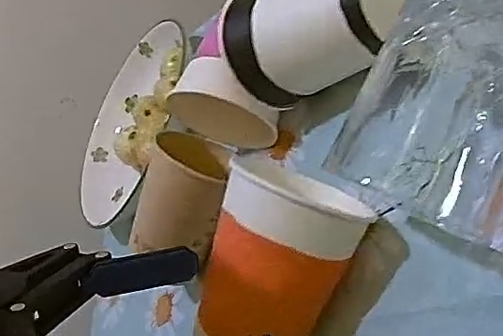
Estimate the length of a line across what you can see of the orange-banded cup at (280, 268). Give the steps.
Actual size ≈ 5.9 cm
Edge pixels: (213, 240), (332, 290)
Size in pixels = sqrt((332 - 213)^2 + (290 - 240)^2) = 129 px
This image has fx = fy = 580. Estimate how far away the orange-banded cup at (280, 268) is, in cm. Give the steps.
Depth = focal length * actual size / size in pixels = 580 * 5.9 / 129 = 26.5 cm
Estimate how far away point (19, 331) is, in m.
0.20
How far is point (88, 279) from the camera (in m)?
0.27
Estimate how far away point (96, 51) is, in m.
0.92
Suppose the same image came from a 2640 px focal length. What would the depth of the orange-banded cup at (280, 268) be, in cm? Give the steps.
Depth = focal length * actual size / size in pixels = 2640 * 5.9 / 129 = 120.7 cm
